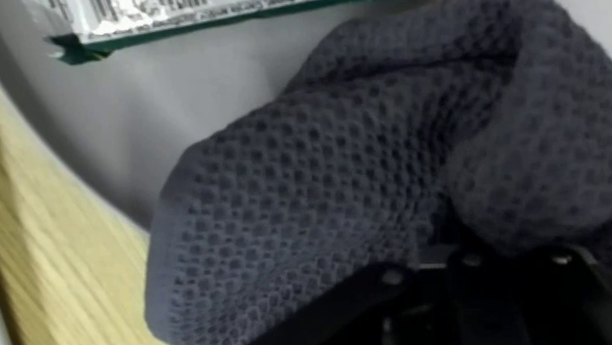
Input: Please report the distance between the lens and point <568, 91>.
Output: 117 mm
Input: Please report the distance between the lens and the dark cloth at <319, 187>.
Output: 142 mm
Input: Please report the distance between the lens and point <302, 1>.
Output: 162 mm
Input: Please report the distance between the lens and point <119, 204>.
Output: 211 mm
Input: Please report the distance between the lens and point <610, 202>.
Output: 124 mm
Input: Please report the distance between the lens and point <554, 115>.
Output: 115 mm
